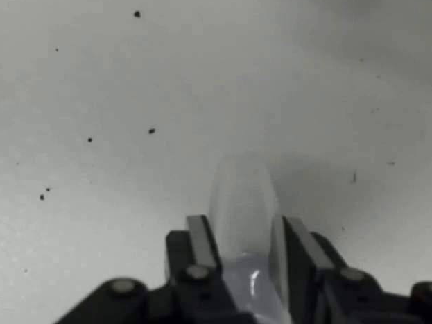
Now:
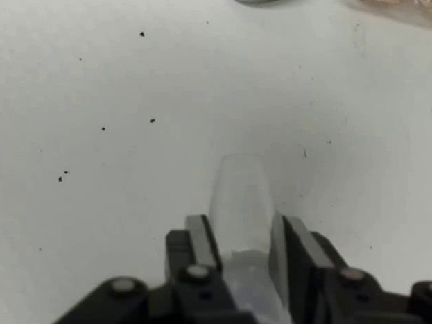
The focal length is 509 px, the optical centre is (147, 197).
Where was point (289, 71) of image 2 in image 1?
[346, 64]
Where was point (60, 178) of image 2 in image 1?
[43, 196]
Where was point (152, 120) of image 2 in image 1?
[151, 130]
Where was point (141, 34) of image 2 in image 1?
[136, 14]
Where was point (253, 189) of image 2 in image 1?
moved
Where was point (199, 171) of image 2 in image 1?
[212, 194]
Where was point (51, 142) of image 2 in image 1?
[29, 154]
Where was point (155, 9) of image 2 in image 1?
out of view
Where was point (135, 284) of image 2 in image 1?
on the gripper
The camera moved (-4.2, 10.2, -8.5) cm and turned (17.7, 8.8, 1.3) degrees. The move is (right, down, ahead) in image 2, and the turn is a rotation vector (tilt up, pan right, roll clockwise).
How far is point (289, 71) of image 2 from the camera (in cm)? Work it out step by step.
Match in image 1: (346, 64)
Lens distortion: small
Corrected for the turn = (346, 64) rotated by (-17.7, -8.8, -1.3) degrees = (254, 223)
Disparity in y = 223 - 71 = 152 px
Pixels from centre = 223 - 197 = 26 px
Depth = (focal length * move down - pixels from centre * move ahead) / disparity = (509 * 10.2 - 26 * (-8.5)) / 152 = (5191.8 - (-221)) / 152 = 5412.8 / 152 = 35.6 cm
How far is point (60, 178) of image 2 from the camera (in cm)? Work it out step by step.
Match in image 1: (43, 196)
Lens distortion: small
Corrected for the turn = (43, 196) rotated by (-17.7, -8.8, -1.3) degrees = (-48, 366)
Disparity in y = 366 - 178 = 188 px
Pixels from centre = 366 - 197 = 169 px
Depth = (focal length * move down - pixels from centre * move ahead) / disparity = (509 * 10.2 - 169 * (-8.5)) / 188 = (5191.8 - (-1436.5)) / 188 = 6628.3 / 188 = 35.3 cm
